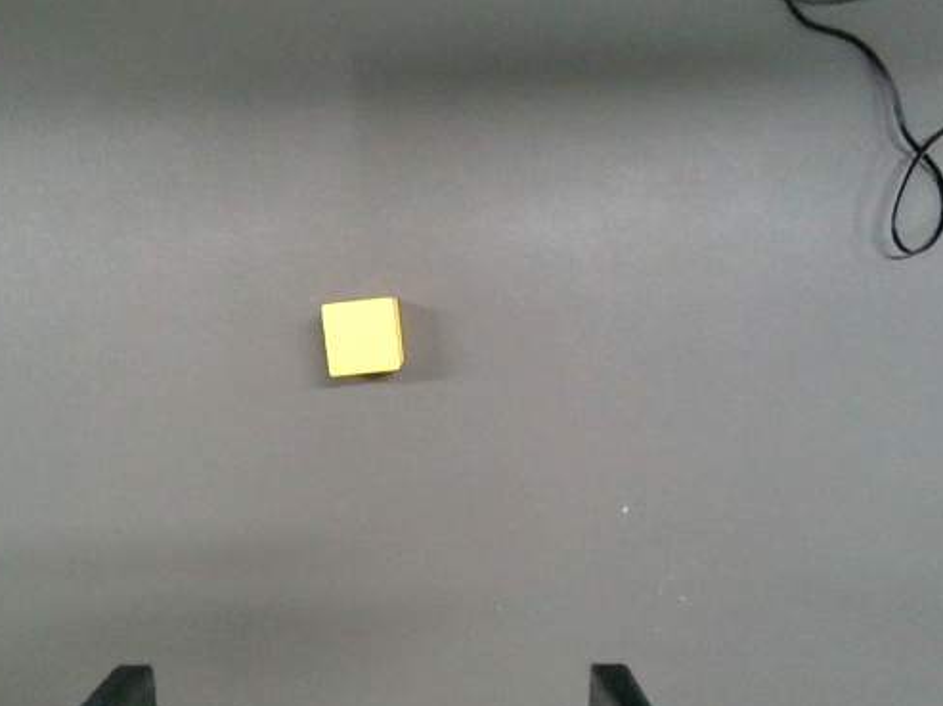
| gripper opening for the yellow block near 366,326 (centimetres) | 5.1 |
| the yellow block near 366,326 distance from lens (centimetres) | 50.9 |
